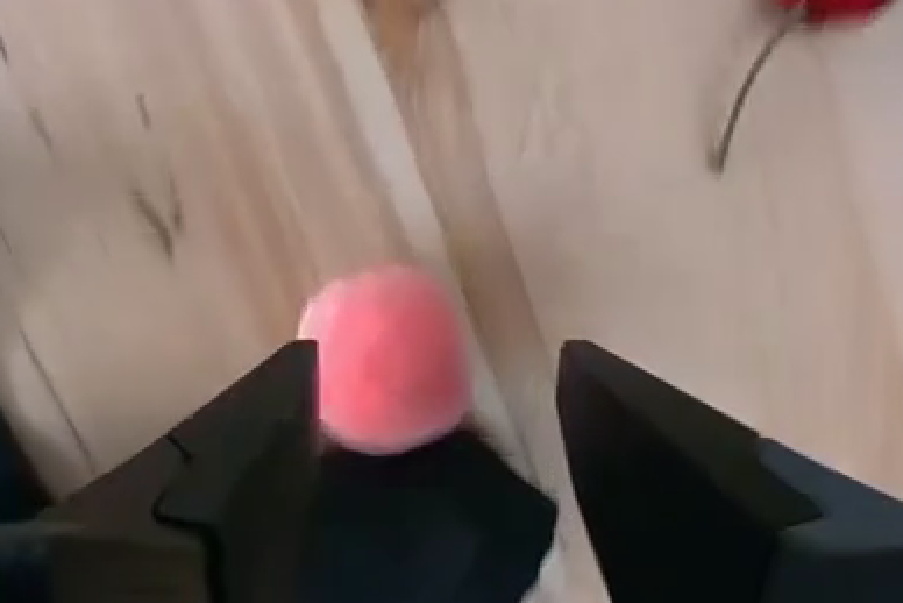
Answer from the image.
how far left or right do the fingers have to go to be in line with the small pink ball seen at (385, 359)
left by 1.0 centimeters
